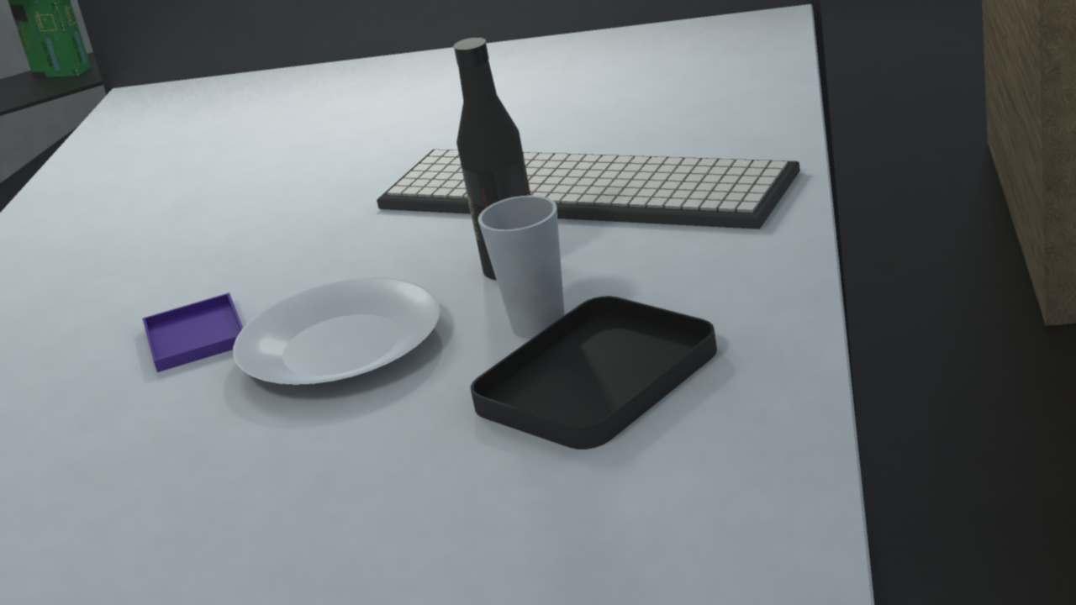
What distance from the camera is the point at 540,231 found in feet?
4.638

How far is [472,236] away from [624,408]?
1.388 feet

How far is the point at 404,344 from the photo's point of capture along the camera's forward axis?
4.847 feet

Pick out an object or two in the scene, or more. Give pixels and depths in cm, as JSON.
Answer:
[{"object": "bottle", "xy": [486, 141], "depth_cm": 151.1}]

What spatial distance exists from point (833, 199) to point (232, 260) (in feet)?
2.980

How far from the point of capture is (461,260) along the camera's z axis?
163.3 centimetres

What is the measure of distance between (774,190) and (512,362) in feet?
1.219

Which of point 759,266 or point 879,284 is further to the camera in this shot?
point 879,284

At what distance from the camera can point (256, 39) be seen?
2.237 m

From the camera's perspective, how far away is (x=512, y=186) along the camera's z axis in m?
1.535

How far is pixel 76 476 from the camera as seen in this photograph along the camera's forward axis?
4.557 feet

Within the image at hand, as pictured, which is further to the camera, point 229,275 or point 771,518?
point 229,275

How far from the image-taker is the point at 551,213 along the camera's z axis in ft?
4.669

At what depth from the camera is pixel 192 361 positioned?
153.7 centimetres

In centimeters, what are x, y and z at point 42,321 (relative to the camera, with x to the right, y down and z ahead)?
(-50.5, 1.9, 166.9)

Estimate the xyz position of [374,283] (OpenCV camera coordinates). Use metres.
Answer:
(-0.157, -0.018, 1.576)

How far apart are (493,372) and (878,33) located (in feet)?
10.336

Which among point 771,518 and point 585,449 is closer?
point 771,518
